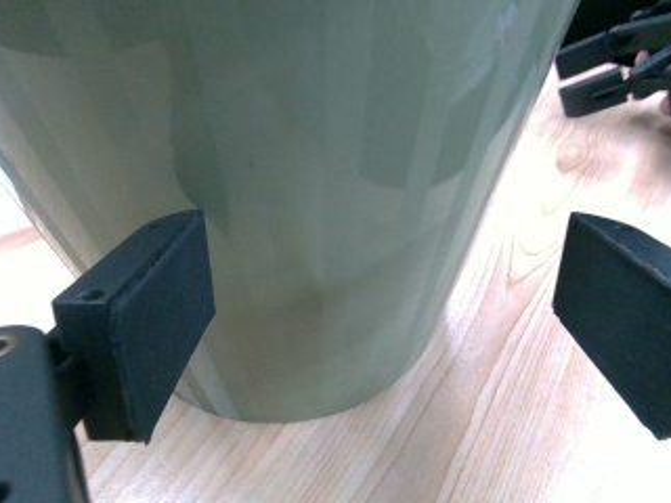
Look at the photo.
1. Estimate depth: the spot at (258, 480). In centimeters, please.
The depth is 17.5 cm.
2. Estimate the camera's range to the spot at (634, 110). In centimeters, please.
That's 38.8 cm.
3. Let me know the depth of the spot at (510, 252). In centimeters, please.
Roughly 26.1 cm from the viewpoint.
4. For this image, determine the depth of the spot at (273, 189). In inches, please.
It's about 4.0 in away.
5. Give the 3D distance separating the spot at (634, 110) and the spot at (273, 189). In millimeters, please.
Roughly 414 mm.
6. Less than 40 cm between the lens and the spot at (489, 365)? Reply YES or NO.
YES
